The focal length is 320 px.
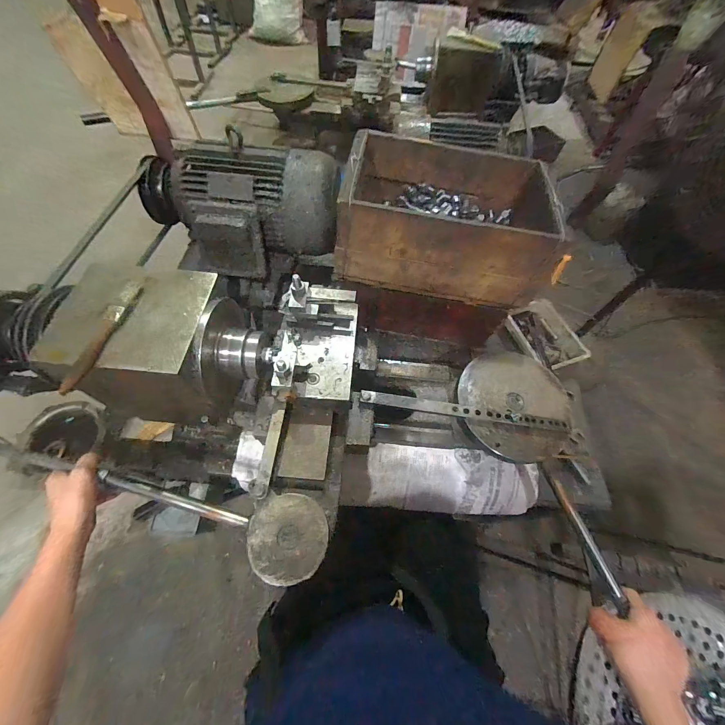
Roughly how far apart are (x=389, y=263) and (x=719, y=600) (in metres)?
1.199

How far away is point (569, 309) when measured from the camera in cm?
166.2

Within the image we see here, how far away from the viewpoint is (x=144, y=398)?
0.493m

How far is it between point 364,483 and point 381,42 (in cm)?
264.2

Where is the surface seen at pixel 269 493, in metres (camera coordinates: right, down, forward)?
(-0.124, 0.175, 0.428)

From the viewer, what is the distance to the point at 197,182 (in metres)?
0.585

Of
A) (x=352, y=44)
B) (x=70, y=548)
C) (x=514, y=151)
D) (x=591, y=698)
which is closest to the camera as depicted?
(x=70, y=548)

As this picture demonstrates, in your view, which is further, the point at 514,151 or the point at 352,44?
the point at 352,44

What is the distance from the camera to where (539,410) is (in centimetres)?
53.8

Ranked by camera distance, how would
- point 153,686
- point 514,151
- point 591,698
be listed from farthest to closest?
point 153,686 > point 514,151 > point 591,698

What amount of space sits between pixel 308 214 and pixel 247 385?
339mm

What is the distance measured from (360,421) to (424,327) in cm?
30.2

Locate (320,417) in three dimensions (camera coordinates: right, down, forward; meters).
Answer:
(-0.065, 0.084, 0.490)

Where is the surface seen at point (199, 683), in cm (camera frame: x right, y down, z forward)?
(-52.2, 103.1, 103.1)

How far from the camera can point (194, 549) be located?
3.850 feet

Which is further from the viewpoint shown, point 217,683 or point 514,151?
point 217,683

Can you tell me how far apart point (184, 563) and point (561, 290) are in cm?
225.2

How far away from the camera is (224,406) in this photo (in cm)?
51.1

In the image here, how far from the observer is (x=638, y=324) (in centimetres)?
147.9

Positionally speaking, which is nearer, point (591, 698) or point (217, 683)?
point (591, 698)

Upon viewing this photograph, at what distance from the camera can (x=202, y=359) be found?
0.419 metres

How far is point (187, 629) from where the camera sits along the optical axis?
3.554 feet

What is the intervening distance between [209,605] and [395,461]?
1037 mm
